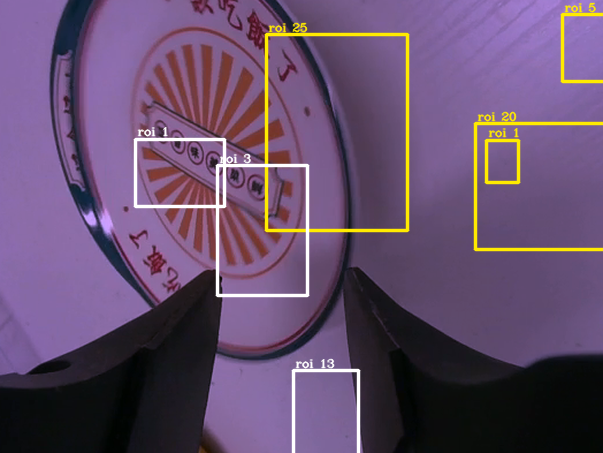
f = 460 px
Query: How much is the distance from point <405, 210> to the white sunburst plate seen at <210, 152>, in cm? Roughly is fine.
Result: 9
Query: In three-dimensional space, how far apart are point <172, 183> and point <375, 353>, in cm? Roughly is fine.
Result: 17
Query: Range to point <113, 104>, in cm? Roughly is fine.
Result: 23
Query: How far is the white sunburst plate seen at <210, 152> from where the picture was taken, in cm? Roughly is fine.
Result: 21
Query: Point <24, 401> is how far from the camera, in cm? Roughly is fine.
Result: 4
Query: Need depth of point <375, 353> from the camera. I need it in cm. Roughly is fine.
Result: 9
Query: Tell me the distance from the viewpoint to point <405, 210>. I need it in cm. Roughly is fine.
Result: 18
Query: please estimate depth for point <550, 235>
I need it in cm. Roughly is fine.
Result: 16
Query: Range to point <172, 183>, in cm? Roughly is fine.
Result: 23
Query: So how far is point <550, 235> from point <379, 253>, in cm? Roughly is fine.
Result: 7
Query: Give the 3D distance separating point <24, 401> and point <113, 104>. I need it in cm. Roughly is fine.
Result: 22
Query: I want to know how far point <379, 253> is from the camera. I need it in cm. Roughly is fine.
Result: 20
